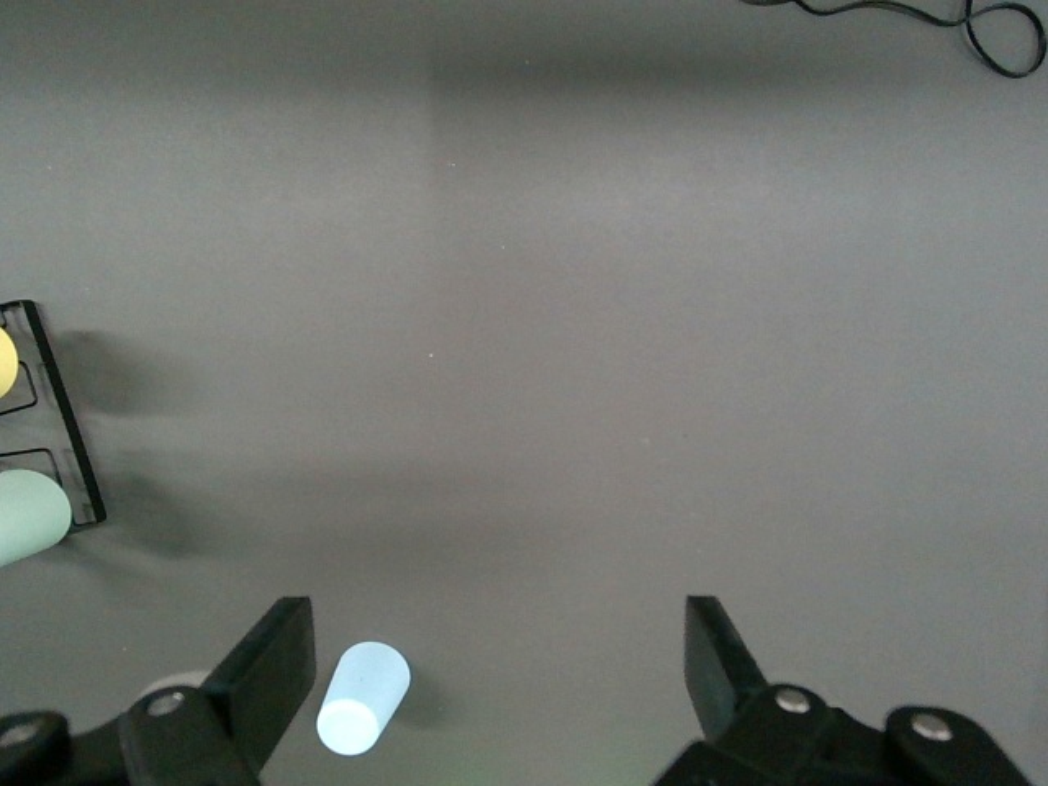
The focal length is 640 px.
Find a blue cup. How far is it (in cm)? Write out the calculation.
Position in the image: (362, 700)
Edge pixels: (329, 683), (394, 715)
Apparent size = √((394 - 329)² + (715 - 683)²) = 72 px
Physical size ≈ 6.8 cm
Depth = focal length × physical size / apparent size = 640 × 6.8 / 72 = 60.4 cm
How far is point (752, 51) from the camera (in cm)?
53.5
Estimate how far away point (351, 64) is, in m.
0.550
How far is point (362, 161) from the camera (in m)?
0.564
